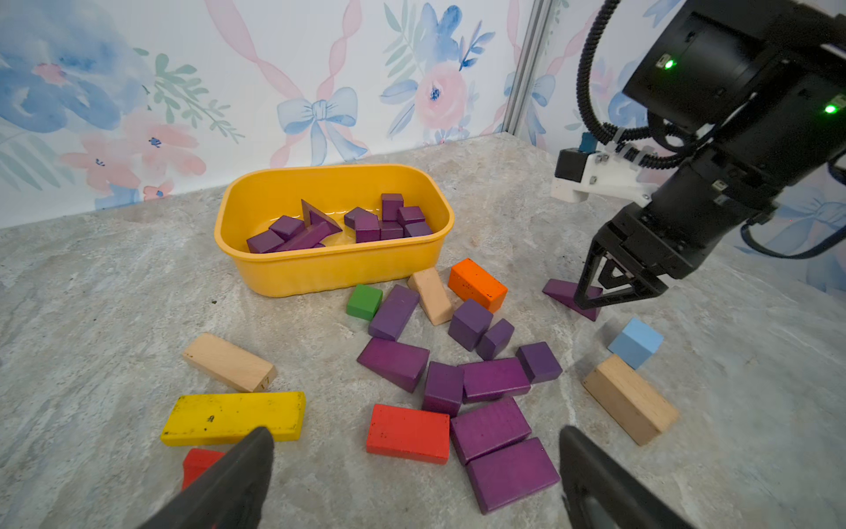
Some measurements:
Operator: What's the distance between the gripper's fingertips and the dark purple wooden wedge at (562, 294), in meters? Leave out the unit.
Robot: 0.302
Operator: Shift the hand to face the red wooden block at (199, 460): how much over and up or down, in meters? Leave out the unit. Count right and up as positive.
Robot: -0.135, -0.094
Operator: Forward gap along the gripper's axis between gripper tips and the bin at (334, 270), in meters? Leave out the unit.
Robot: 0.203
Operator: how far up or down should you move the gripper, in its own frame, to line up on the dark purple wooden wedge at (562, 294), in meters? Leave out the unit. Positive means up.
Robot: -0.093
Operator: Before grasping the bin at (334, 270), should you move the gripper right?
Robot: no
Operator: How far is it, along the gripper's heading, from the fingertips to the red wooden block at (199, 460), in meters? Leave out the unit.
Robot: 0.051
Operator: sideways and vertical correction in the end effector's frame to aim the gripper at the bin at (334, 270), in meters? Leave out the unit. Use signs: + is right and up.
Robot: -0.084, -0.049
